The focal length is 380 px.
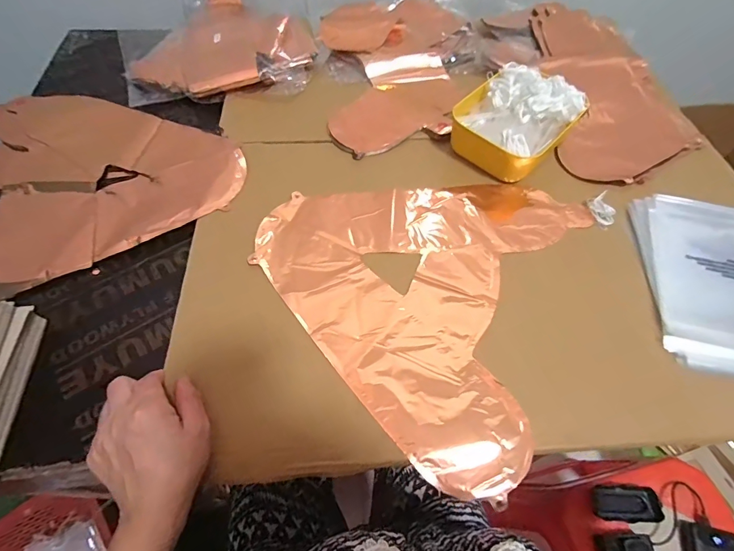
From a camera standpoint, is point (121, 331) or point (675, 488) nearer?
point (121, 331)

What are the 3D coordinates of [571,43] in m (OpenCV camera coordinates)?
(0.368, -0.416, 0.690)

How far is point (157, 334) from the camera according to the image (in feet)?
1.394

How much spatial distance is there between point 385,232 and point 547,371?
286mm

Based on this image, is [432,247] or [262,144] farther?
[262,144]

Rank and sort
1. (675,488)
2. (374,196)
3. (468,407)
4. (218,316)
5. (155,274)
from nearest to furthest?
1. (468,407)
2. (218,316)
3. (155,274)
4. (374,196)
5. (675,488)

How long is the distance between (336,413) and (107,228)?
380mm

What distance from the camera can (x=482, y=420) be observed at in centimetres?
36.2

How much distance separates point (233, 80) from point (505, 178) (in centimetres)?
46.2

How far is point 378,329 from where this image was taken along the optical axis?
0.415 metres

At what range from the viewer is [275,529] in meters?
0.497

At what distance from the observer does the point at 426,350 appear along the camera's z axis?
1.329 feet

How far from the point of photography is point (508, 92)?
1.721 feet

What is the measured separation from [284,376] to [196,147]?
1.250ft

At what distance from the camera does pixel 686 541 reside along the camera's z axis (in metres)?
0.585

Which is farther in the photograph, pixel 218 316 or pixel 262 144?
pixel 262 144

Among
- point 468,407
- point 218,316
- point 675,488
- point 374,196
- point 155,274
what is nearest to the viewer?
point 468,407

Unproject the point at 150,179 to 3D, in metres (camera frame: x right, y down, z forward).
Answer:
(-0.301, -0.133, 0.546)

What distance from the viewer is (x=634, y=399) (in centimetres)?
44.6

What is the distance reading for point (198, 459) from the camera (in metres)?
0.324

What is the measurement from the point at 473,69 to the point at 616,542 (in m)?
0.802

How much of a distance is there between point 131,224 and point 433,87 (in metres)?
0.507

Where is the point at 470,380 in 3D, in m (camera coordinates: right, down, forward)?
(0.105, 0.107, 0.384)
